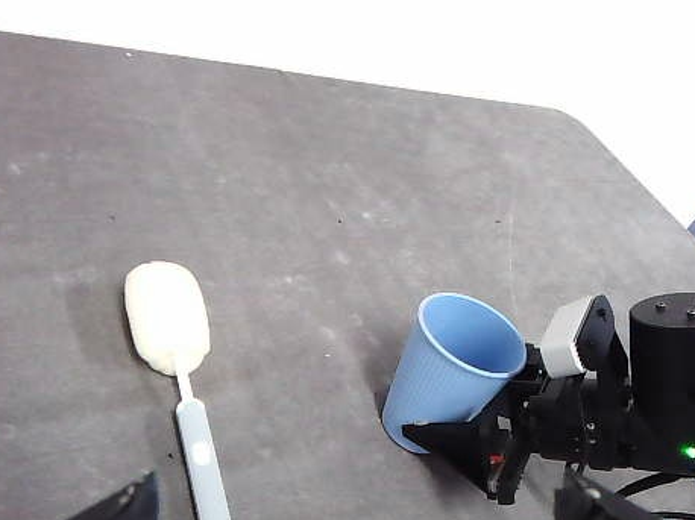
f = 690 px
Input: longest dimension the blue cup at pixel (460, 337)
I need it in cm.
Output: 12.2 centimetres.
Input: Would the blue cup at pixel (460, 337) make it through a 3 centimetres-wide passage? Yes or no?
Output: No.
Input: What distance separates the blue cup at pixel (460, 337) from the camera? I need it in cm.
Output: 52.0 centimetres.
